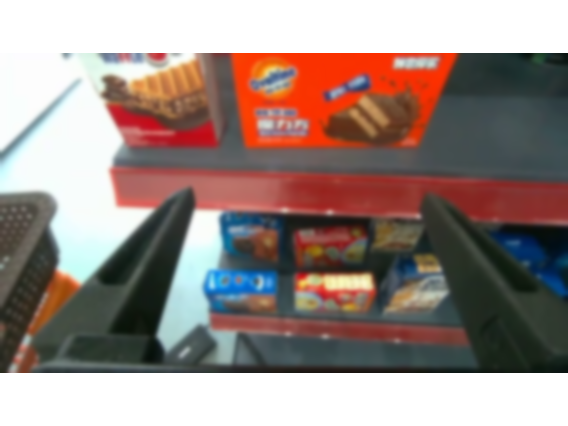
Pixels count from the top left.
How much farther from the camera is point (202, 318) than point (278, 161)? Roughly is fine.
Roughly 82 cm.
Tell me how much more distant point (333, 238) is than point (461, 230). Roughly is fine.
Roughly 48 cm.
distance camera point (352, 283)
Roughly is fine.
Roughly 52 cm.
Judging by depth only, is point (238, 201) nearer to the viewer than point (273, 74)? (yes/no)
No.
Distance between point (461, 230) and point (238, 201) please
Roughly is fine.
Roughly 21 cm.
